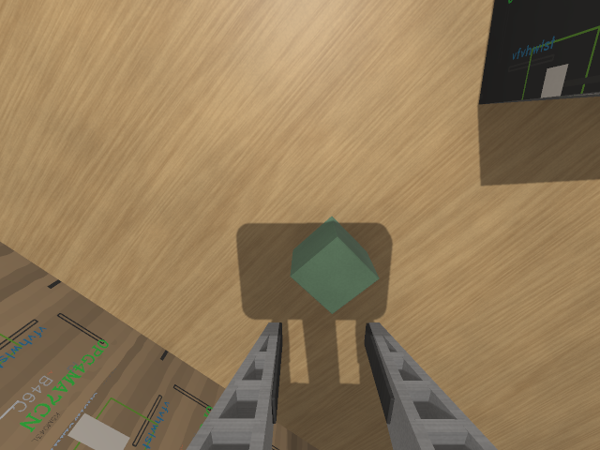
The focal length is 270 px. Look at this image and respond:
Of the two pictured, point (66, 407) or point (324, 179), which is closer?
point (324, 179)

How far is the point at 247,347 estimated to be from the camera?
157 millimetres

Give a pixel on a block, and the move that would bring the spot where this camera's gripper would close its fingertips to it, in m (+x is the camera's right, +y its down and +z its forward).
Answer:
[332,266], offset (0.003, -0.031, -0.011)

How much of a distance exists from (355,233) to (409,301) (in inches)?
1.94

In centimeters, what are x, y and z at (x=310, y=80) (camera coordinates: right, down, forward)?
(0.4, -5.8, 10.8)

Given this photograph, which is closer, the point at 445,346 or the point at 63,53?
the point at 63,53

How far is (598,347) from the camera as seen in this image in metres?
0.15

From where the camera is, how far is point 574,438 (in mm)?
178

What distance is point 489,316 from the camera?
14.6cm

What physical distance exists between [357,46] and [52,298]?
447 mm

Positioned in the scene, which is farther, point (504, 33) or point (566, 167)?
point (566, 167)

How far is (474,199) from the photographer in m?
0.12

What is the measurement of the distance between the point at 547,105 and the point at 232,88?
0.416ft

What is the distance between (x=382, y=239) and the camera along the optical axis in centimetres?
13.2

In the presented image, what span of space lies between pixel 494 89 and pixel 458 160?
0.03 m

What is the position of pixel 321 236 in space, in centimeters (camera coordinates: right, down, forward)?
(0.9, 0.5, 11.8)

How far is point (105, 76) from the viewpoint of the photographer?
110 mm

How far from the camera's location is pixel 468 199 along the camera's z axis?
12.4 cm
